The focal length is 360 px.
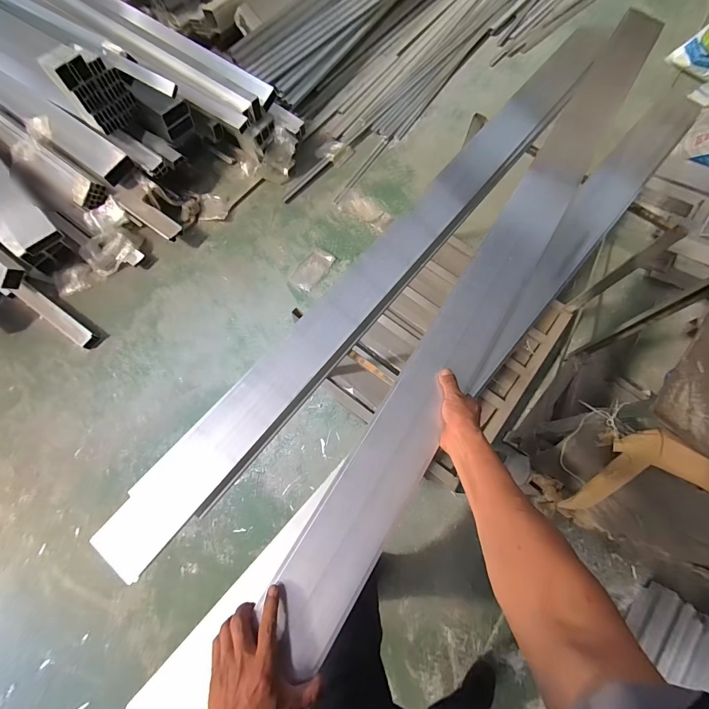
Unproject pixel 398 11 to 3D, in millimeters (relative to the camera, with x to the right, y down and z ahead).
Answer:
(251, -1950, 2031)

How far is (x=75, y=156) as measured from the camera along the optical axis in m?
1.504

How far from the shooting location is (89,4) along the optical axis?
5.987 feet

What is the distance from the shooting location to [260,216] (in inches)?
66.58

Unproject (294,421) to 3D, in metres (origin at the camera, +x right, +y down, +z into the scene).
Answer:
(-0.241, 0.268, 1.429)

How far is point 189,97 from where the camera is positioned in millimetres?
1496

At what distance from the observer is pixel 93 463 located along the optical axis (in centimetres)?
135.1

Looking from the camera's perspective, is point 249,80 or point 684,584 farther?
point 249,80

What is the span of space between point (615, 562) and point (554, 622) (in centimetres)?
132.3

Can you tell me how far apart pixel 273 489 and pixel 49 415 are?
925 millimetres

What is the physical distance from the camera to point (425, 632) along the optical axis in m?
1.226

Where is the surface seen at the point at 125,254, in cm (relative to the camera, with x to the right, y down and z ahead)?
(-99.8, -43.4, 155.8)

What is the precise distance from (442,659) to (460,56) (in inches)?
107.80

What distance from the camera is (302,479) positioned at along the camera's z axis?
4.511 ft

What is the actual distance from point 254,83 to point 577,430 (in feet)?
5.914

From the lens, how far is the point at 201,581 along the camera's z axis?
1.274 metres

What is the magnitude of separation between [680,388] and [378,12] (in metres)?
2.463

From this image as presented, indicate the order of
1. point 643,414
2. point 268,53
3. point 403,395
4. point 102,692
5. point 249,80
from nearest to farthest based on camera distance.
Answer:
point 403,395 → point 643,414 → point 102,692 → point 249,80 → point 268,53

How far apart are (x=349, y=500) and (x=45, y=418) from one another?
1.460 meters

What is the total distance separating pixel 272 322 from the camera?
1539 mm

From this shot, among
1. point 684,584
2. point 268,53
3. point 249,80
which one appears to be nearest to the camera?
point 684,584

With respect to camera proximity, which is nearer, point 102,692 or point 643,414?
point 643,414

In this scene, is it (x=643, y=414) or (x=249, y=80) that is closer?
(x=643, y=414)
